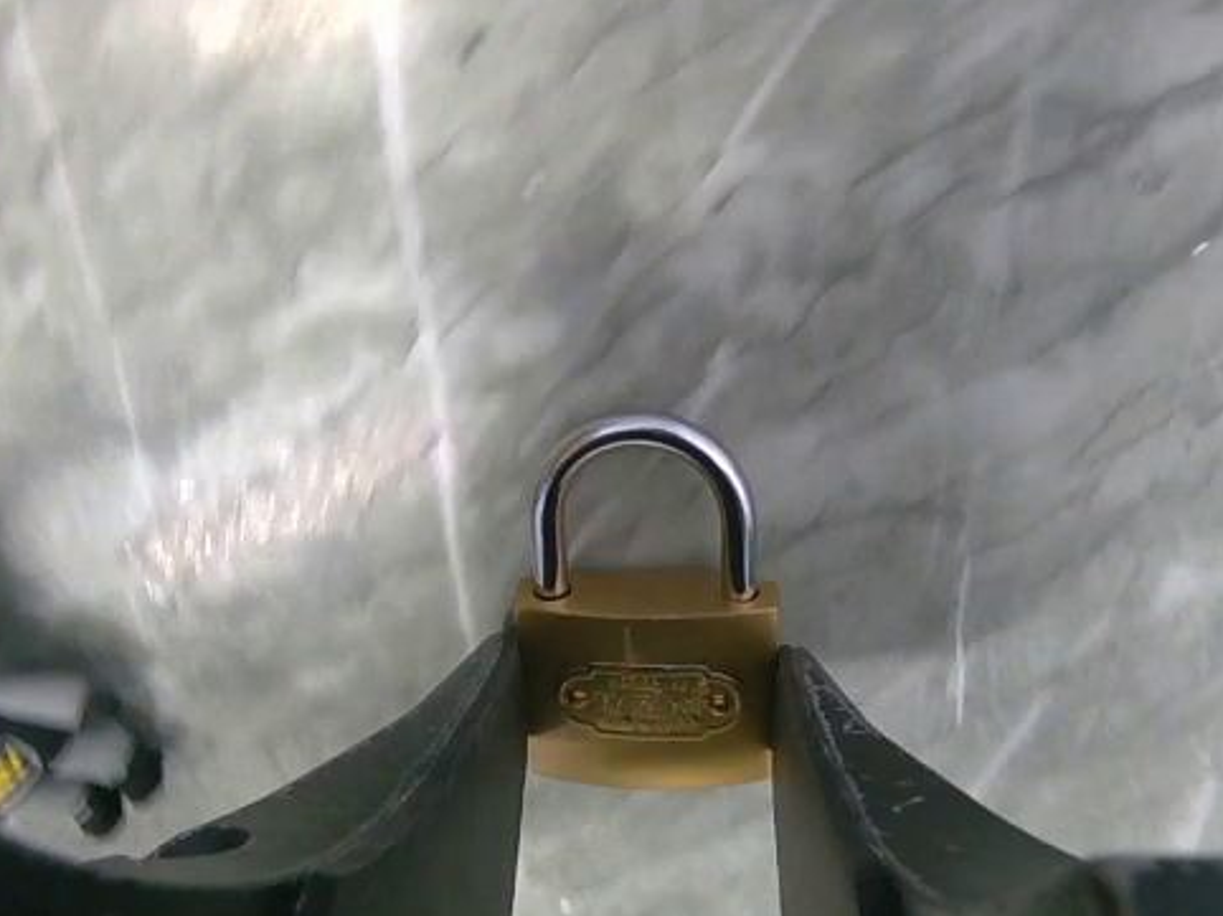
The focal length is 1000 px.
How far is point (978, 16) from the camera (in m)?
0.114
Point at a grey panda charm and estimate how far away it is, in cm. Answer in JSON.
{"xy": [24, 744], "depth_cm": 13.6}
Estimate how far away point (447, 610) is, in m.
0.148
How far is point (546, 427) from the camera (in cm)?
13.5
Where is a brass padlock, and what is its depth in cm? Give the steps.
Pixel: (648, 666)
Opposite edges: (645, 417), (645, 787)
Span in the image = 787 - 417 = 370 px
True span ≈ 5.4 cm
Depth = focal length * true span / span in the image = 1000 * 5.4 / 370 = 14.6 cm
